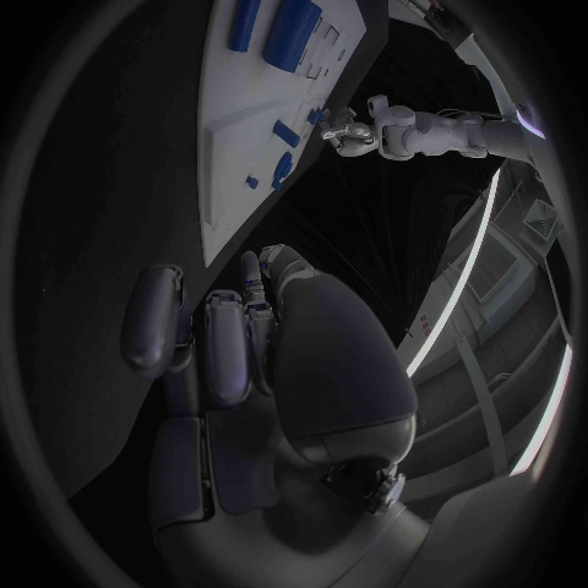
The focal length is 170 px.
| farthest of the surface at <388, 197> and the surface at <221, 228> | the surface at <388, 197> |
| the surface at <317, 190> depth estimate | 0.763 m |
| depth reading for the surface at <420, 335> | 2.326 m |
| the surface at <192, 227> depth estimate | 0.172 m |
| closer to camera (the surface at <422, 276> vs the surface at <369, 246>) | the surface at <369, 246> |
